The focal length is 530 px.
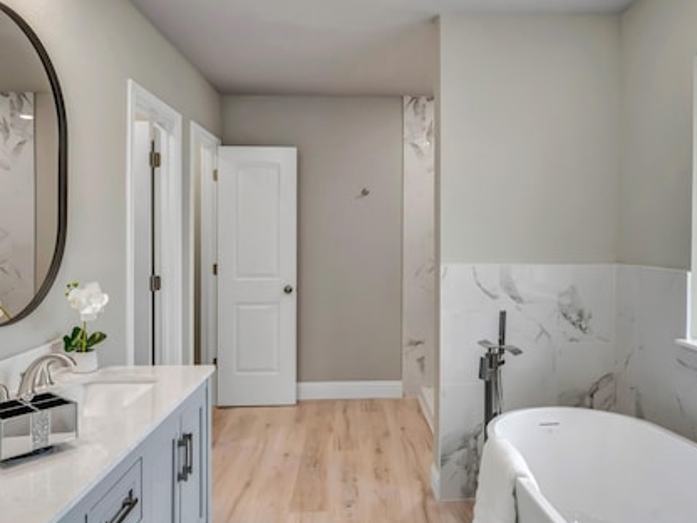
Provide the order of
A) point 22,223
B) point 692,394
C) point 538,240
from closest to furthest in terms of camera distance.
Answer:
point 22,223, point 692,394, point 538,240

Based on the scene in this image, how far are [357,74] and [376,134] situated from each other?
72 cm

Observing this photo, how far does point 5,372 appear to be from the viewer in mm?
1729

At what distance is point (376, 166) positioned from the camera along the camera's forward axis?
4418 millimetres

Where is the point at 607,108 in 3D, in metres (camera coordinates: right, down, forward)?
(1.39, -0.82, 2.69)

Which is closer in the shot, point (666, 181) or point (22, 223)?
point (22, 223)

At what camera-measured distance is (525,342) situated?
9.01ft

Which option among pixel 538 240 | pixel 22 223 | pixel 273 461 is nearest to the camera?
pixel 22 223

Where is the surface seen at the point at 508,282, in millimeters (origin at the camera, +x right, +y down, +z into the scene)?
(849, 108, 2741)

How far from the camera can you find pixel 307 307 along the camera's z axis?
4.49m

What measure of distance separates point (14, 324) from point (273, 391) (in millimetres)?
2779

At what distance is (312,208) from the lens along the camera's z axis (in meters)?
4.45

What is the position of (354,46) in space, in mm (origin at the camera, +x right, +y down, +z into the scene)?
(42, -1322, 3178)

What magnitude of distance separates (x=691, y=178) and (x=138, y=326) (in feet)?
10.5

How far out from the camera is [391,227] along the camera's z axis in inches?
175

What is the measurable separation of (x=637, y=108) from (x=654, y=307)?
99cm

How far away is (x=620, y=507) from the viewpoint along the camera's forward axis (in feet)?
6.78

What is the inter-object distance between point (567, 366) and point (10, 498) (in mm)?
2463

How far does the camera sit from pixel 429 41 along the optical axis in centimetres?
308

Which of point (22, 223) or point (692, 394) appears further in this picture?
point (692, 394)

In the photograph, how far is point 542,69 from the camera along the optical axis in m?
2.69

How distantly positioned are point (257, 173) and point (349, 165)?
0.76 metres
